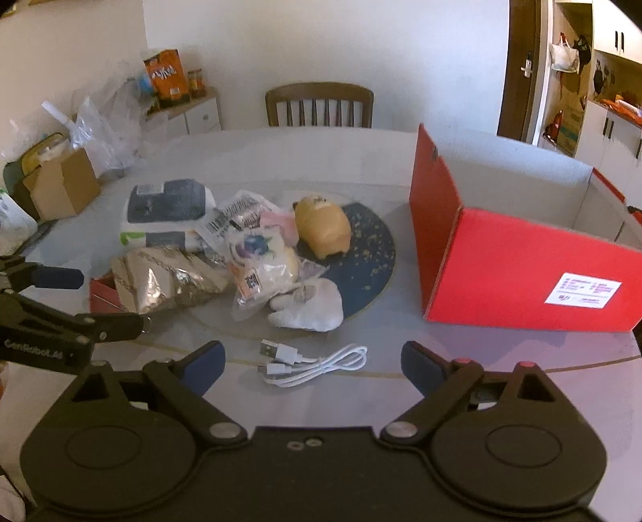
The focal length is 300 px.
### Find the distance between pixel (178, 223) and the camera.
12.0 inches

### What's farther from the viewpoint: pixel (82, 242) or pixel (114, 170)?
pixel (114, 170)

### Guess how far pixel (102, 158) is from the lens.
17.9 inches

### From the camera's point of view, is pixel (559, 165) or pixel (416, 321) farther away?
pixel (559, 165)

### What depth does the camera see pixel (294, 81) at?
42.8 inches

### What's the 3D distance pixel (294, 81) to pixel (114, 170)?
35.8 inches

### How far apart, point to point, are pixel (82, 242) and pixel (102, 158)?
8.9 inches

